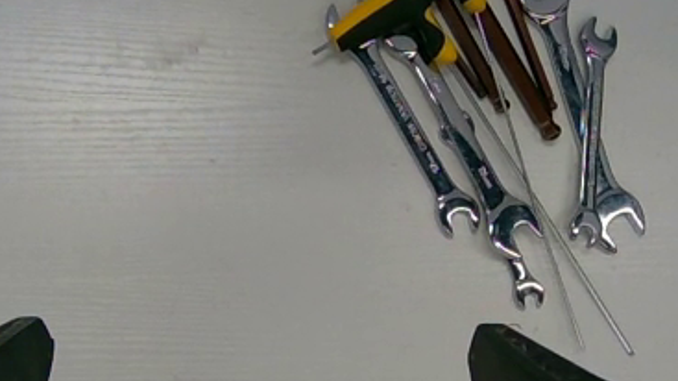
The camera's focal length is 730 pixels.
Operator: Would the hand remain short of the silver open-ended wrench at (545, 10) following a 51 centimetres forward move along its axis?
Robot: No
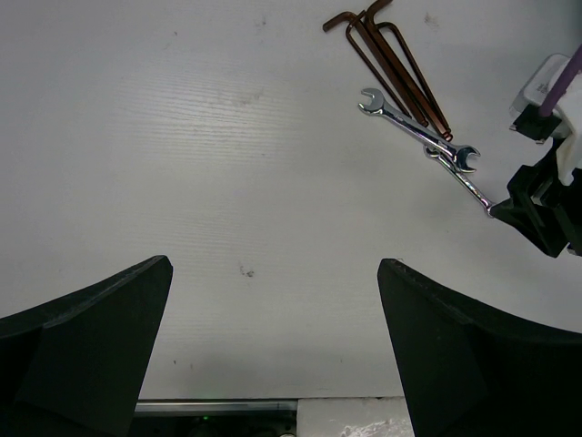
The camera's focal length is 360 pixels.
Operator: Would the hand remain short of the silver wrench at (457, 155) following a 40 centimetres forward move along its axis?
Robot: No
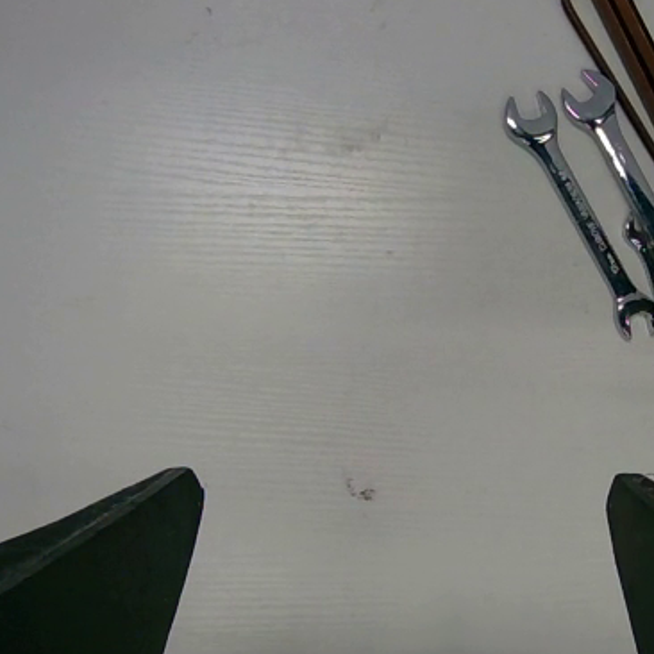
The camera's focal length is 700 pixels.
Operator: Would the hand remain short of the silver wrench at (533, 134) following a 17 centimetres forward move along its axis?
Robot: Yes
